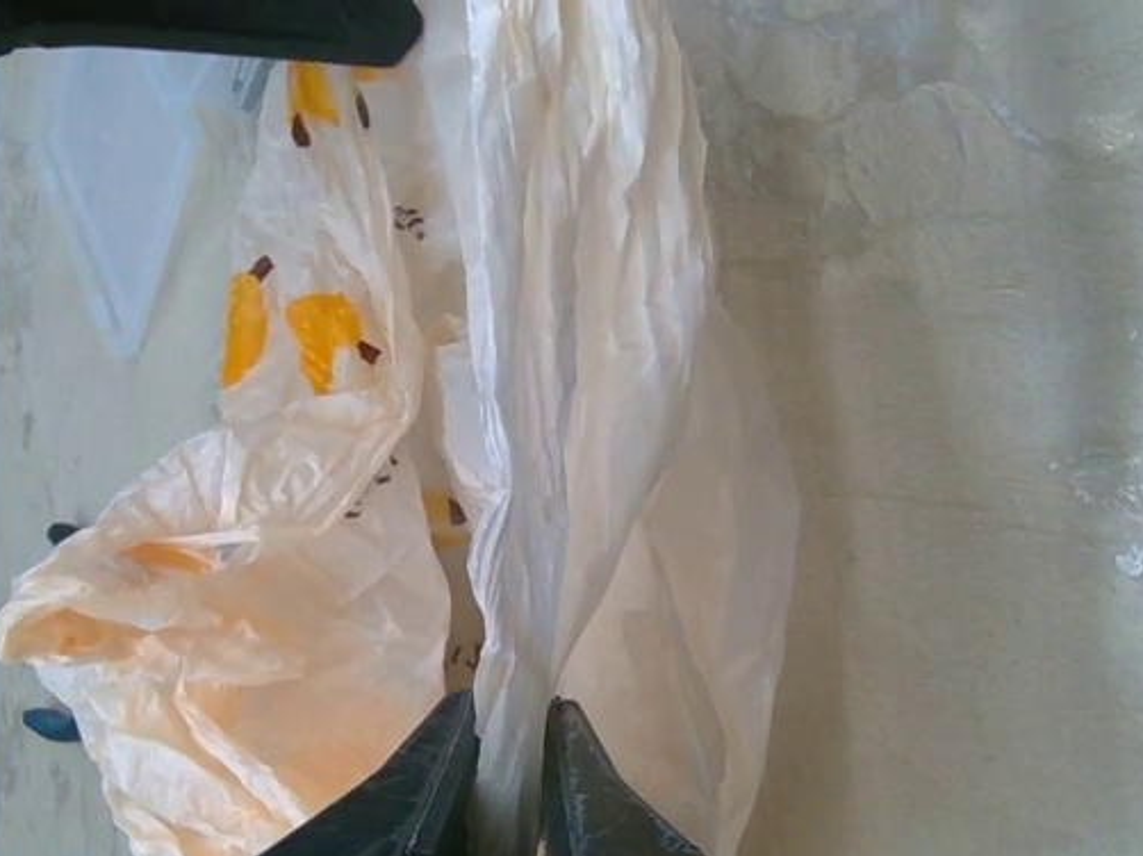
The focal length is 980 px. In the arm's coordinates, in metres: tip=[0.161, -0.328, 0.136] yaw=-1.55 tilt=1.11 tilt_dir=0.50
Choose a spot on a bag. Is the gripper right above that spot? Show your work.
Bag: pixel (306, 613)
Going straight down, the gripper lands at: (875, 684)
Error right in the image: about -0.097 m
Error up in the image: about 0.017 m
Image right, in the arm's axes = (cos(yaw), sin(yaw)) = (cos(-1.55), sin(-1.55)) = (0.021, -1.000)
Image up, in the arm's axes = (-sin(yaw), cos(yaw)) = (1.000, 0.021)
Move = error right * image right + error up * image up = -0.097 * (0.021, -1.000) + 0.017 * (1.000, 0.021) = (0.015, 0.097) m
Target = tip + move = (0.161, -0.328) + (0.015, 0.097) = (0.176, -0.231) m
Distance to move = sqrt(0.015^2 + 0.097^2) = 0.098 m
Lined up (within 0.02 m)? 0.098 >= 0.02, so no
